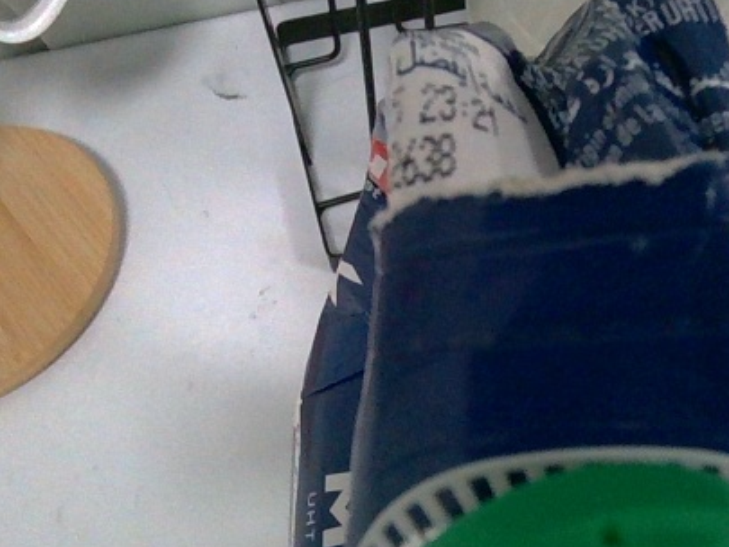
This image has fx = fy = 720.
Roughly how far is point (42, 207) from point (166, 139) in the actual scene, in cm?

About 5.9 cm.

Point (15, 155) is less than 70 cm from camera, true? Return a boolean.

True

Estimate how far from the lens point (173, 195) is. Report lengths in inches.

About 11.9 in.

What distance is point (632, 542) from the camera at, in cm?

Somewhere near 4.5 cm.

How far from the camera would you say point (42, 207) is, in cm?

I'd say 29.0 cm.

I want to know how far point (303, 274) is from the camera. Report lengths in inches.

About 10.9 in from the camera.

